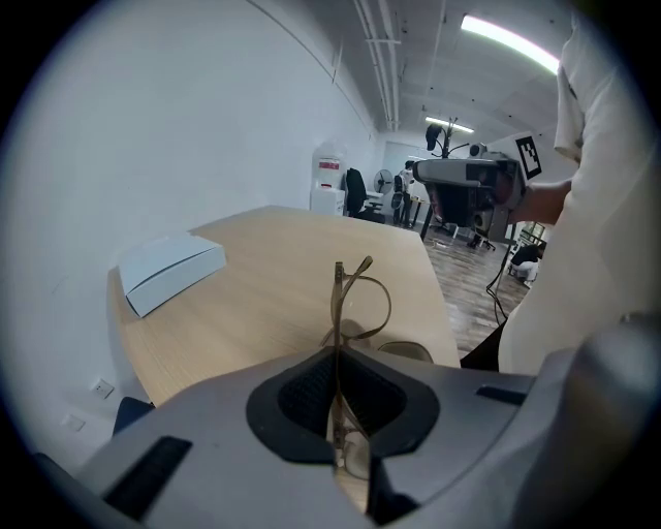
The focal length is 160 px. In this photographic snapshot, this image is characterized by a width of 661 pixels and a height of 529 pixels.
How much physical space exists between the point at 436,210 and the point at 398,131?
5.38 metres

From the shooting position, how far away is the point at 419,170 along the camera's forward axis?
154 millimetres

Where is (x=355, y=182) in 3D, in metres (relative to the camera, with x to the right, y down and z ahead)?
(0.349, -1.286, 2.186)

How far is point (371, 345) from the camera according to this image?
0.739 ft

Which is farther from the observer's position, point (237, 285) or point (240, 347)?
point (237, 285)

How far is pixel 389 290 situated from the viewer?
1.147 feet

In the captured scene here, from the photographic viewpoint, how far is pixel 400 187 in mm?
3228

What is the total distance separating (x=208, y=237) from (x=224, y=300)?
40.4 centimetres

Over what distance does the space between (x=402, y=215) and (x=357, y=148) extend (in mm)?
1983

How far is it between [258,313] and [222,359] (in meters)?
0.10

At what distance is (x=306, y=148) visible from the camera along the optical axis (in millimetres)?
1203

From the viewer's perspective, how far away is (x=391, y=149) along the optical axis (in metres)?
3.84

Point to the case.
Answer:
(410, 351)

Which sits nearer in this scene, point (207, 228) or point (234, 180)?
point (207, 228)

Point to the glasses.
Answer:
(355, 299)

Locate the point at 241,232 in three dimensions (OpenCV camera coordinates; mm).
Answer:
(-369, -136, 566)

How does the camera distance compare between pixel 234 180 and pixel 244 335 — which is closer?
pixel 244 335

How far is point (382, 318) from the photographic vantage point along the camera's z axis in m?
0.28

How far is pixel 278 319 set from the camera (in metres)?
0.25
